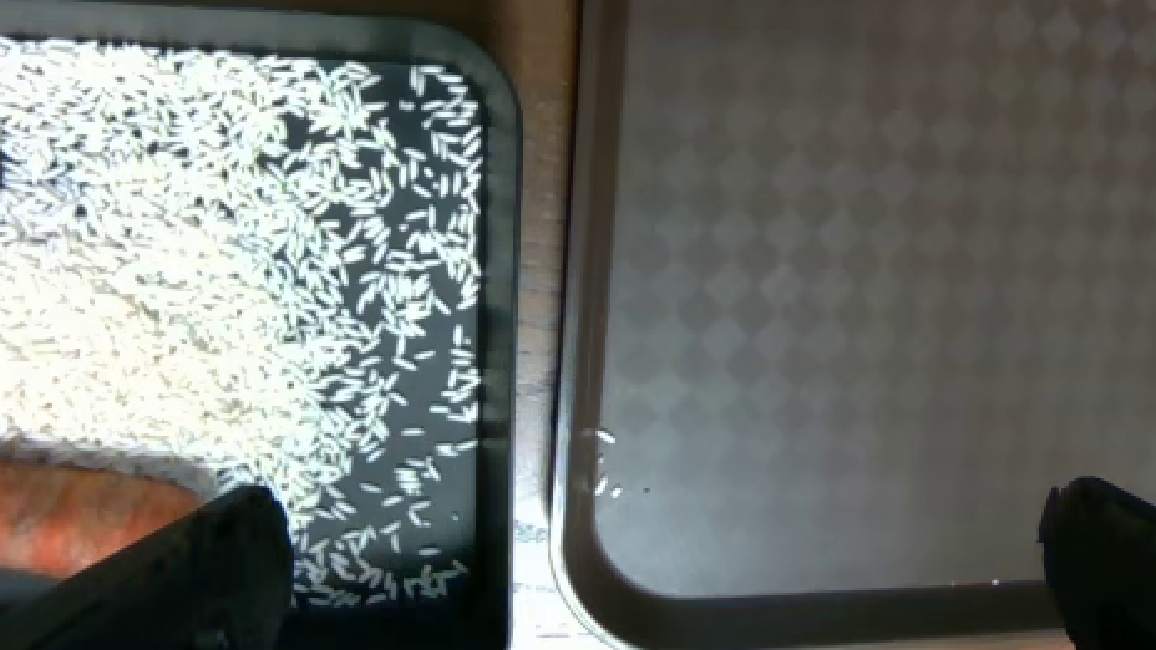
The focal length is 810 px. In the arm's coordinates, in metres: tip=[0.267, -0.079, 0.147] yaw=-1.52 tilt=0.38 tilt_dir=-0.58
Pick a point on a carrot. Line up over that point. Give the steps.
Carrot: pixel (33, 516)
Where the gripper would land: (541, 274)
Gap right in the image ≈ -0.132 m
Gap up in the image ≈ -0.055 m
Image right, in the arm's axes = (cos(yaw), sin(yaw)) = (cos(-1.52), sin(-1.52)) = (0.051, -0.999)
Image up, in the arm's axes = (-sin(yaw), cos(yaw)) = (0.999, 0.051)
Move = gap right · image right + gap up · image up = -0.132 · (0.051, -0.999) + (-0.055) · (0.999, 0.051) = (-0.062, 0.129) m
Target = tip + move = (0.267, -0.079) + (-0.062, 0.129) = (0.205, 0.050) m
Length of the move = √((-0.062)² + 0.129²) = 0.143 m
Lined up before moving (within 0.02 m)? 0.143 ≥ 0.02, so no
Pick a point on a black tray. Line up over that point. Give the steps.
Black tray: pixel (419, 641)
Where the gripper would land: (541, 274)
Gap right in the image ≈ -0.039 m
Gap up in the image ≈ -0.113 m
Image right, in the arm's axes = (cos(yaw), sin(yaw)) = (cos(-1.52), sin(-1.52)) = (0.051, -0.999)
Image up, in the arm's axes = (-sin(yaw), cos(yaw)) = (0.999, 0.051)
Move = gap right · image right + gap up · image up = -0.039 · (0.051, -0.999) + (-0.113) · (0.999, 0.051) = (-0.115, 0.033) m
Target = tip + move = (0.267, -0.079) + (-0.115, 0.033) = (0.152, -0.046) m
Length of the move = √((-0.115)² + 0.033²) = 0.120 m
Lined up before moving (within 0.02 m)? 0.120 ≥ 0.02, so no
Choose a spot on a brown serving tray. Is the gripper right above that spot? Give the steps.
Brown serving tray: pixel (1012, 36)
Where the gripper would land: (541, 274)
Gap right in the image ≈ 0.153 m
Gap up in the image ≈ 0.075 m
Image right, in the arm's axes = (cos(yaw), sin(yaw)) = (cos(-1.52), sin(-1.52)) = (0.051, -0.999)
Image up, in the arm's axes = (-sin(yaw), cos(yaw)) = (0.999, 0.051)
Move = gap right · image right + gap up · image up = 0.153 · (0.051, -0.999) + 0.075 · (0.999, 0.051) = (0.083, -0.149) m
Target = tip + move = (0.267, -0.079) + (0.083, -0.149) = (0.350, -0.228) m
Length of the move = √(0.083² + (-0.149)²) = 0.171 m
Lined up (within 0.02 m)? 0.171 ≥ 0.02, so no
